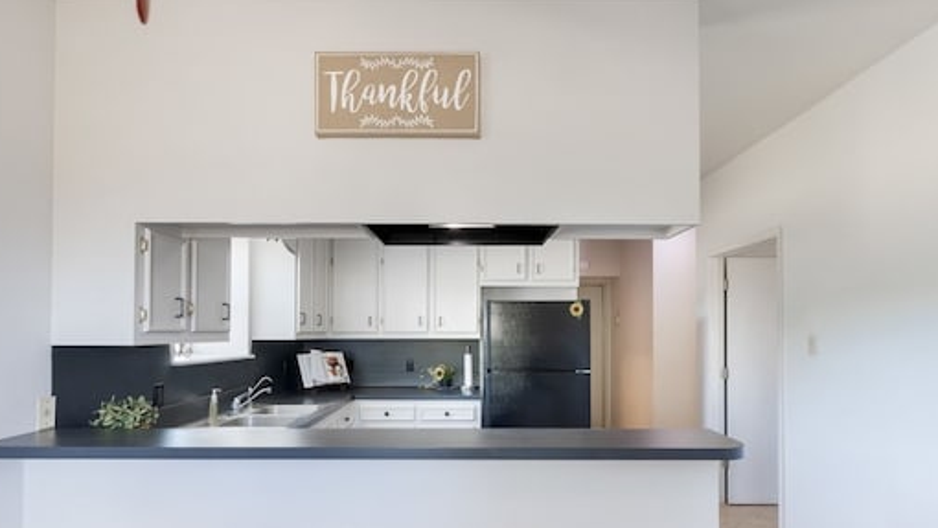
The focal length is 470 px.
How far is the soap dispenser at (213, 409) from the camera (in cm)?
243.9
